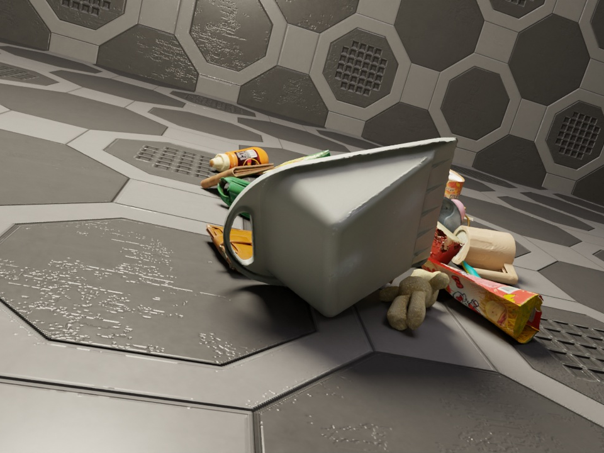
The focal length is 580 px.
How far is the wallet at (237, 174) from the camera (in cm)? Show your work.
Edges: (200, 184), (272, 163)
True size ≈ 14.9 cm
Size in pixels = √((272 - 200)² + (184 - 163)²) = 75 px
Depth = focal length · true size / size in pixels = 580 · 14.9 / 75 = 115.2 cm
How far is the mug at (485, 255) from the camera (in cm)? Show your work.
Edges: (452, 258), (515, 257)
True size ≈ 12.3 cm
Size in pixels = √((515 - 452)² + (258 - 257)²) = 63 px
Depth = focal length · true size / size in pixels = 580 · 12.3 / 63 = 113.2 cm
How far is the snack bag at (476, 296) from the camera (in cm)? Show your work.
Edges: (428, 259), (537, 332)
True size ≈ 20.1 cm
Size in pixels = √((537 - 428)² + (332 - 259)²) = 131 px
Depth = focal length · true size / size in pixels = 580 · 20.1 / 131 = 89.0 cm
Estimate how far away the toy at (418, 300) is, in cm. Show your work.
Edges: (383, 288), (444, 288)
True size ≈ 8.6 cm
Size in pixels = 444 - 383 = 61 px
Depth = focal length · true size / size in pixels = 580 · 8.6 / 61 = 81.8 cm
